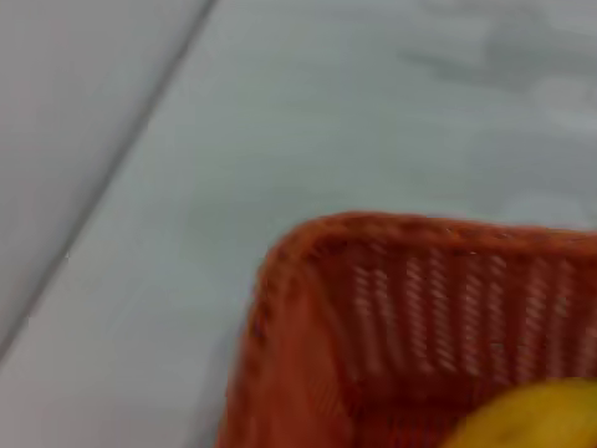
Operator: Pick the nearer of the point at column 539, row 151 and the point at column 214, row 421. Use a full sentence.
Robot: Between the point at column 539, row 151 and the point at column 214, row 421, the one that comes first in depth is the point at column 214, row 421.
